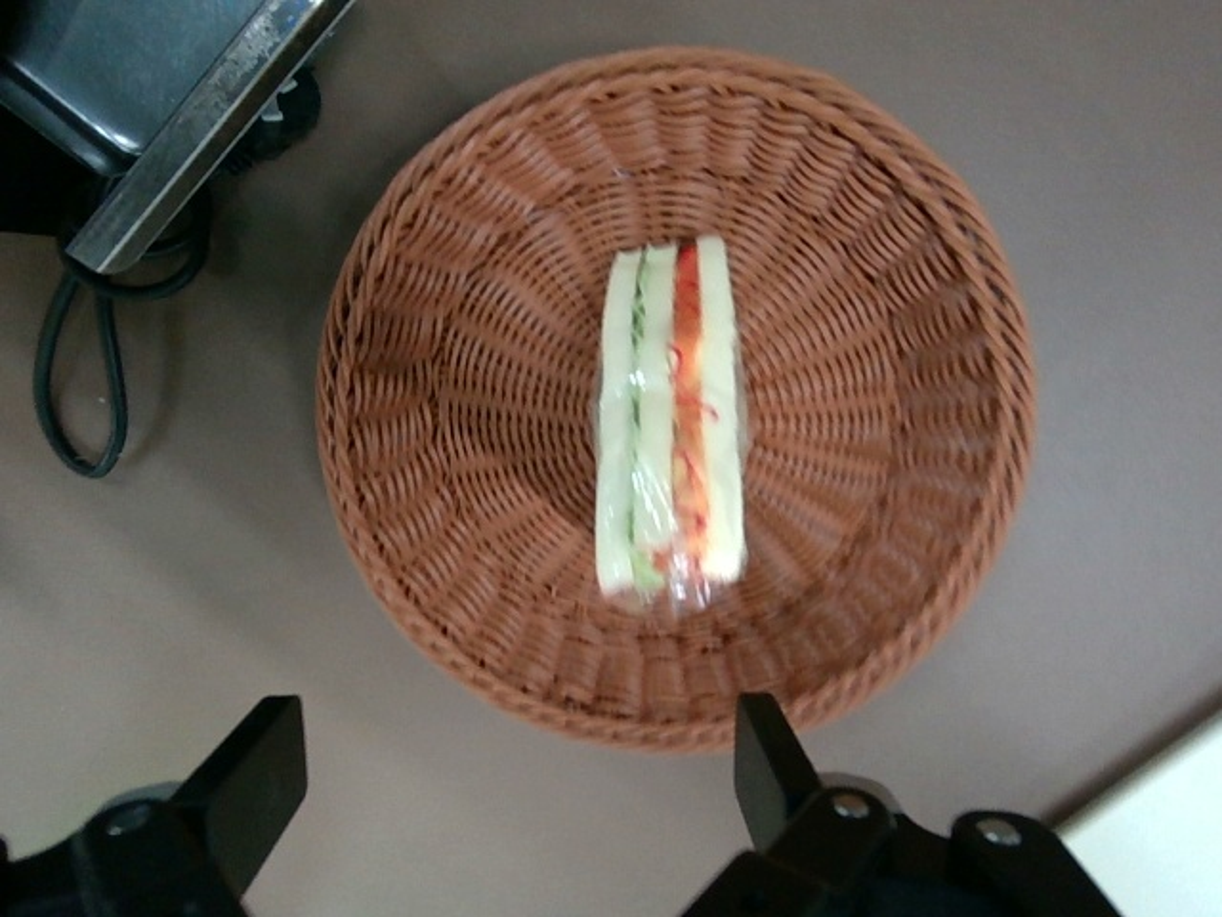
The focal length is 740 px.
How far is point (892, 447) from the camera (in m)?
0.339
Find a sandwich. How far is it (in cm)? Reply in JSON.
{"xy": [667, 430], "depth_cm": 26.1}
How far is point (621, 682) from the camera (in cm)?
35.3
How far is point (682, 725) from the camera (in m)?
0.336
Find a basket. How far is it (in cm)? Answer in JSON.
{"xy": [459, 631], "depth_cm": 34.4}
